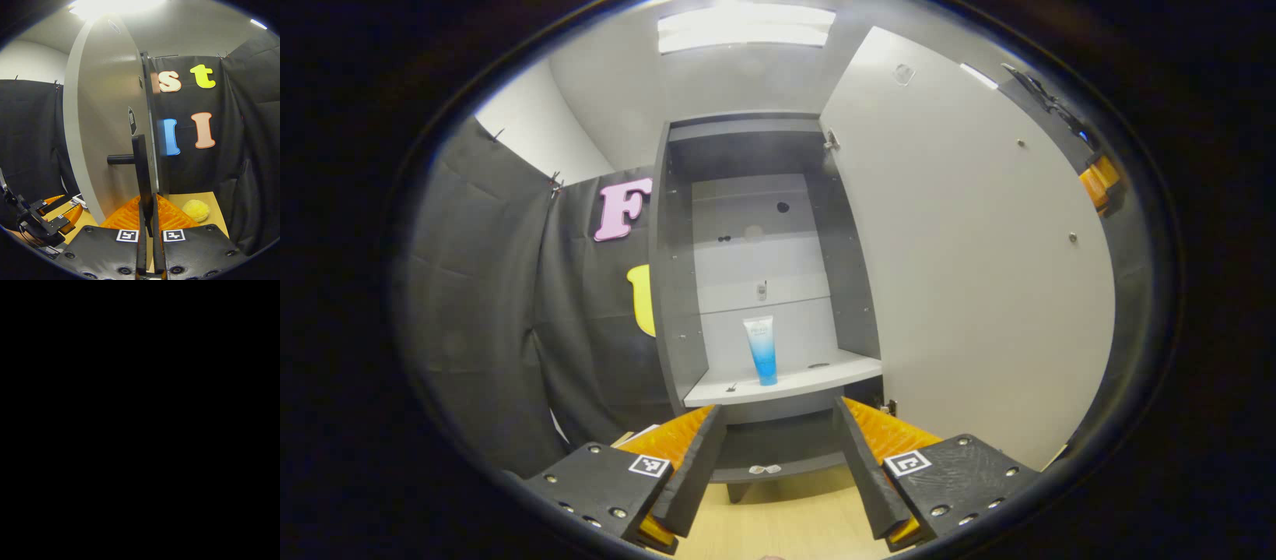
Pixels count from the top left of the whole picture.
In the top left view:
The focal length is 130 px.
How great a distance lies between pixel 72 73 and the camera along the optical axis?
3.03 inches

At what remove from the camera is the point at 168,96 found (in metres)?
0.803

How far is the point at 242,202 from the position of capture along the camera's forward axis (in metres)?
0.534

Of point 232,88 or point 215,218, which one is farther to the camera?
point 232,88

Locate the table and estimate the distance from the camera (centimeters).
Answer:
(212, 218), 47.8 centimeters

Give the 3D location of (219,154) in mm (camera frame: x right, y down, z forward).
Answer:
(554, 113, 730)

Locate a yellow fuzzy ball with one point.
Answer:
(196, 210)

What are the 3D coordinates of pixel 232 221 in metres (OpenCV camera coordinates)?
(0.702, 0.715, 0.543)

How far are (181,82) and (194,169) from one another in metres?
0.721

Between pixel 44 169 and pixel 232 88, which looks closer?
pixel 232 88

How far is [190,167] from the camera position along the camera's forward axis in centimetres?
78.5

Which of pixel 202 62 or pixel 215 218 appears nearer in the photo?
pixel 215 218

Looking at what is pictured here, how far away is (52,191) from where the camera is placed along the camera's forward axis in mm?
1002

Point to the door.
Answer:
(103, 116)

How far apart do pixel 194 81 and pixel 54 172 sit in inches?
61.82

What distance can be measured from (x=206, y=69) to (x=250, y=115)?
0.527 metres

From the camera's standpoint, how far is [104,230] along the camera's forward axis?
0.059 m

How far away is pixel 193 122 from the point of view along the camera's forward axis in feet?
2.545

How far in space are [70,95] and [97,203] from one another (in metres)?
0.103

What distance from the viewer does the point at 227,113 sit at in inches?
27.66
